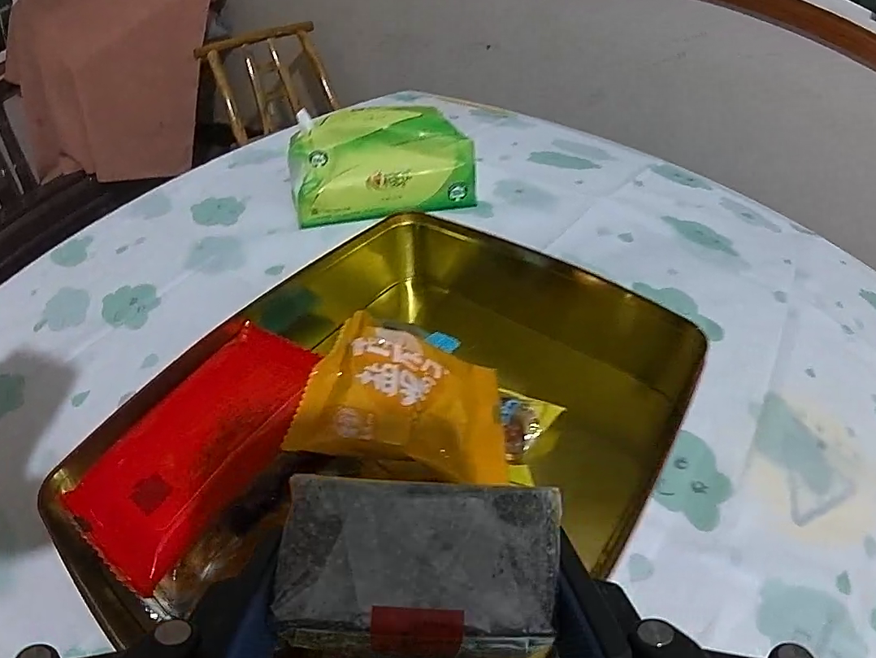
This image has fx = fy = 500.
What's the span of the orange packet at pixel (388,394) along its longest direction? 73mm
Which one is deeper in the image, the orange packet at pixel (388,394) or the green tissue pack? the green tissue pack
From this vantage point, how far off is the red packet at pixel (193,454)? 159mm
